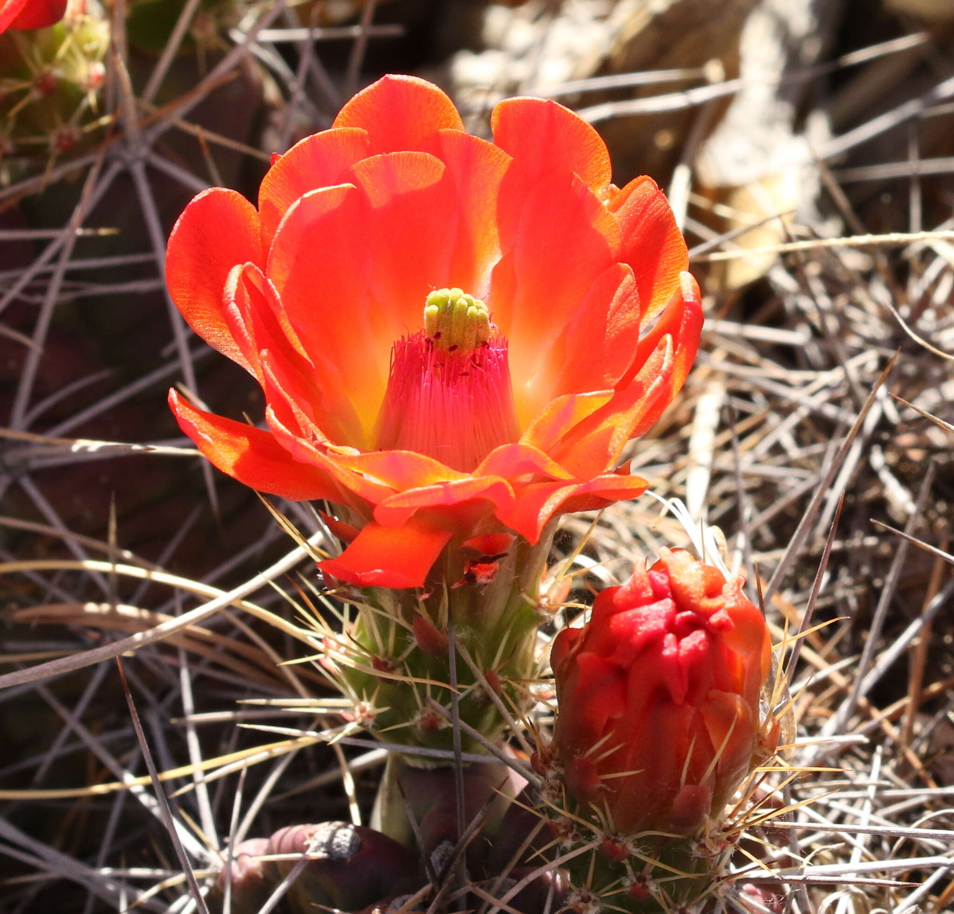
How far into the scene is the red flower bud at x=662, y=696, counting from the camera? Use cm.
14.4 cm

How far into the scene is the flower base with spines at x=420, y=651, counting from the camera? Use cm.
16.1 cm

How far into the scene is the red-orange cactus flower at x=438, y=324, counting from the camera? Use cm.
16.4 cm

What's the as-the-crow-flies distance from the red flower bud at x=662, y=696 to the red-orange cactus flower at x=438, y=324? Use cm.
4.5 cm

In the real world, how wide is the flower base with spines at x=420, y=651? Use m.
0.018 m

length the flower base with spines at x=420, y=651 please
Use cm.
2.6 cm

